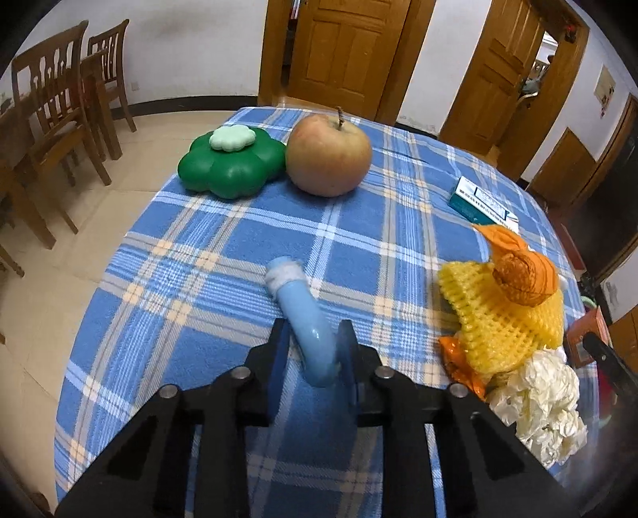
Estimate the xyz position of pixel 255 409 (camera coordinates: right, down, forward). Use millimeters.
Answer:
(-18, 43, 61)

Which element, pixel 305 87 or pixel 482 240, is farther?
pixel 305 87

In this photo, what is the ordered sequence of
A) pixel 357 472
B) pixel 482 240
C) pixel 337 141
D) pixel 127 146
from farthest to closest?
pixel 127 146 > pixel 482 240 > pixel 337 141 > pixel 357 472

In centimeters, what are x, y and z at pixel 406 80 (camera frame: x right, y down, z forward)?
(60.3, -121.6, 121.2)

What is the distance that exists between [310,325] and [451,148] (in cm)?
35.3

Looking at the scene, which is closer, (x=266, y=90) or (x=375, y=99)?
(x=266, y=90)

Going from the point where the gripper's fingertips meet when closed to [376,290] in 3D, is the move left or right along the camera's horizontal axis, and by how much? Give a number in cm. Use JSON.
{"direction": "right", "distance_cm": 3.9}

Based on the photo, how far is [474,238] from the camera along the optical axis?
0.664 feet

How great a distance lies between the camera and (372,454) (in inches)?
3.72

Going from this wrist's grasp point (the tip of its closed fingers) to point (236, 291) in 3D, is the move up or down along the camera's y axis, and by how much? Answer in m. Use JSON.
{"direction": "up", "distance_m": 0.019}

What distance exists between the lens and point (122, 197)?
0.90 meters

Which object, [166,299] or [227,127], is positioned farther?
[227,127]

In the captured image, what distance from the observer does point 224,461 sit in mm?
39

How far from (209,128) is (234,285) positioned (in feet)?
5.28

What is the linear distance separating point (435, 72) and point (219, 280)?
1.80 meters

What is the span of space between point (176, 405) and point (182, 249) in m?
0.12

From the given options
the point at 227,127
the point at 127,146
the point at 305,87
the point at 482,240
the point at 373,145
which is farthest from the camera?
the point at 305,87

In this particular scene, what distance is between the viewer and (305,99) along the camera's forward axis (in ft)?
5.67

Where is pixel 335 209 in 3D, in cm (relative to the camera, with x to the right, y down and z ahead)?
(1.6, -4.2, 18.9)

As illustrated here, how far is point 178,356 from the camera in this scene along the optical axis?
0.11 metres

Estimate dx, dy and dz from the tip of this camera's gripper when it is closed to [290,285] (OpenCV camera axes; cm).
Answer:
(-1.2, -2.3, -0.8)

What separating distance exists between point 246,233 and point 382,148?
0.663 ft

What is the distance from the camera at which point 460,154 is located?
0.30 meters

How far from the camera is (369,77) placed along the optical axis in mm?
1410

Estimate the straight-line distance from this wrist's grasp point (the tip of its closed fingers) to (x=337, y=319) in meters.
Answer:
0.01

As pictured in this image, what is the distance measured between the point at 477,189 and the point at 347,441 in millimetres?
272

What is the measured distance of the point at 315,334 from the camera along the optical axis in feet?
0.35
